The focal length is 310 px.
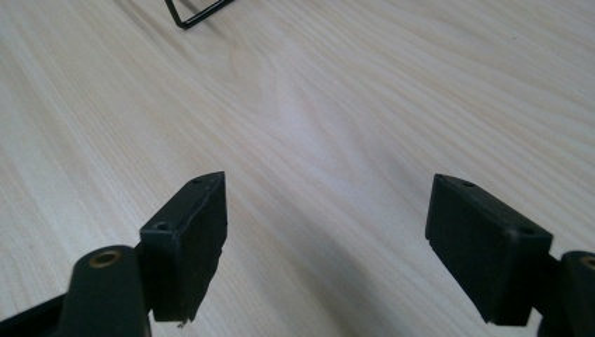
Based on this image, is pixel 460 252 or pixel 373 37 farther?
pixel 373 37

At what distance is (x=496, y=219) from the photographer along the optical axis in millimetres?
71

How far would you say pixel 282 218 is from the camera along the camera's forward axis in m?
0.155

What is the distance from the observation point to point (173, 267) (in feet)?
0.219

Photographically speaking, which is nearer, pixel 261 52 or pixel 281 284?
pixel 281 284

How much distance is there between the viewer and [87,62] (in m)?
0.199

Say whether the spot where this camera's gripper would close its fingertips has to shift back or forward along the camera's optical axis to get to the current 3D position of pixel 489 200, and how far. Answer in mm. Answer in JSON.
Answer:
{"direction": "back", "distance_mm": 34}

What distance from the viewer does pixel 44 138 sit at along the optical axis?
0.178 metres

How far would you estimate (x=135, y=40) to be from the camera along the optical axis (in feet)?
0.676

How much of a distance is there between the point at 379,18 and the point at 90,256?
8.50 inches

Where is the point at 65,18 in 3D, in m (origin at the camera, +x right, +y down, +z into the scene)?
(-0.165, -0.106, 0.216)

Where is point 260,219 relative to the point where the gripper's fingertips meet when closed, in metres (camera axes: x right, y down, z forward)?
(-0.027, 0.020, 0.043)

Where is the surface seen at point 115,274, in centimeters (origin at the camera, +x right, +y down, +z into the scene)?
(-3.5, 2.1, 5.9)

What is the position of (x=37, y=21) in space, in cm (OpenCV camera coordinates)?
(-18.4, -10.4, 21.5)

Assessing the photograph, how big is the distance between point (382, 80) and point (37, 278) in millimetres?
213

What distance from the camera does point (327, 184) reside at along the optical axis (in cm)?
16.2

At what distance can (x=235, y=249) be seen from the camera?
0.492 feet

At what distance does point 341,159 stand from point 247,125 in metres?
0.057

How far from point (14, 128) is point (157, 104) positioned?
85 mm

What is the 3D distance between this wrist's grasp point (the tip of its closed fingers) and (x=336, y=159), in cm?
5.8

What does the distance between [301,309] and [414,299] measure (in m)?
0.052

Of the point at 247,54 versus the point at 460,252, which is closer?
the point at 460,252

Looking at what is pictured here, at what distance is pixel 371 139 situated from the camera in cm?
17.1

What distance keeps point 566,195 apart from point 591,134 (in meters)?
0.047

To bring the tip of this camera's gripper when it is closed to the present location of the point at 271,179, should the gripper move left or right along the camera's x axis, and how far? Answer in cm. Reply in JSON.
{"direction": "left", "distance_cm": 2.2}

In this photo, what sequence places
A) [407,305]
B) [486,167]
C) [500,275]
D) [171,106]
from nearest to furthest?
[500,275] < [407,305] < [486,167] < [171,106]

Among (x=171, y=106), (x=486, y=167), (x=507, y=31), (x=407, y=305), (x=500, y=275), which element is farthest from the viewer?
(x=507, y=31)
